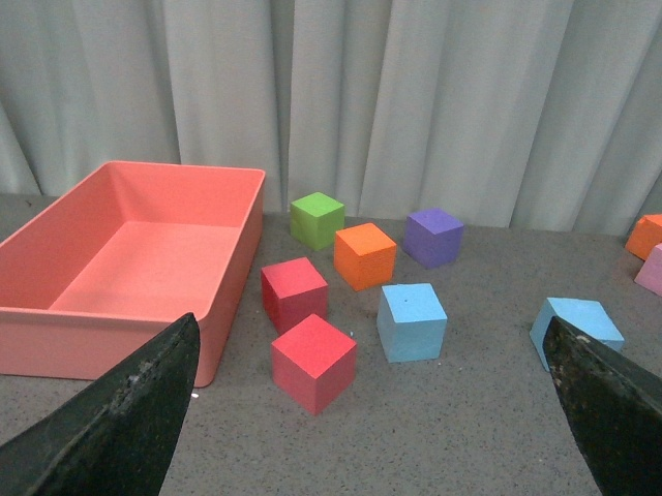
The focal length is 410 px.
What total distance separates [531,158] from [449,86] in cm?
19.3

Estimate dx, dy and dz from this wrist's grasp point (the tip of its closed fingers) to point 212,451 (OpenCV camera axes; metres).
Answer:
(-0.113, 0.153, 0.255)

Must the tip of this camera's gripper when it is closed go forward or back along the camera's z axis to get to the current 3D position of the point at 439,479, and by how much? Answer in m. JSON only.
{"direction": "forward", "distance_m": 0.244}

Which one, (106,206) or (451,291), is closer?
(451,291)

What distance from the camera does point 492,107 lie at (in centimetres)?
60.7

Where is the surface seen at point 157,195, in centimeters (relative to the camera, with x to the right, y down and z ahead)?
(-27.0, -9.1, 64.2)

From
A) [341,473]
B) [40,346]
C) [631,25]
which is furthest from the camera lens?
[631,25]

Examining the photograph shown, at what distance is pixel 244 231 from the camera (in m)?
0.50

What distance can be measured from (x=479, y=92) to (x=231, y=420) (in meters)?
0.54

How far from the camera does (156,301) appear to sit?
515 mm

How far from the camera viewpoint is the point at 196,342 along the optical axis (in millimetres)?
97

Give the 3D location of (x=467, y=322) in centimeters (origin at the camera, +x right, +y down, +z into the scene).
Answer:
(17.0, 8.6, 51.3)

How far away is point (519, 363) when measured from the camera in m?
0.46

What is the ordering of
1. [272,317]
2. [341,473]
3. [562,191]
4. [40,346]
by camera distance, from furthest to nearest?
[562,191] > [272,317] > [40,346] > [341,473]

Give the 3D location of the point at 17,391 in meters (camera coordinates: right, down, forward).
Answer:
(-0.302, 0.132, 0.394)

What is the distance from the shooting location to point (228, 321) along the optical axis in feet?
1.50

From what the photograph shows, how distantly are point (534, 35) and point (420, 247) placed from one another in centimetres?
32.2

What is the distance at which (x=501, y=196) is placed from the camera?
0.69 metres

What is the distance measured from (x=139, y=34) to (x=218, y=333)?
46.0cm

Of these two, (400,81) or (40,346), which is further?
(400,81)

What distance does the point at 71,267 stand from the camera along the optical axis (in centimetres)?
53.3

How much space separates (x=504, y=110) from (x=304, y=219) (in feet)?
1.10

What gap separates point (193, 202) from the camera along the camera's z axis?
2.123ft

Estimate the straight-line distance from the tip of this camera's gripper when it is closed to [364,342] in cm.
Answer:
38.3

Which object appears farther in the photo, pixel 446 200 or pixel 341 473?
pixel 446 200

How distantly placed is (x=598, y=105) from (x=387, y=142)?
0.31m

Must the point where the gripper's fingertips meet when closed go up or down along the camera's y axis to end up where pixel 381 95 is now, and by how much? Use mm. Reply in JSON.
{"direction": "up", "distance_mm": 247}
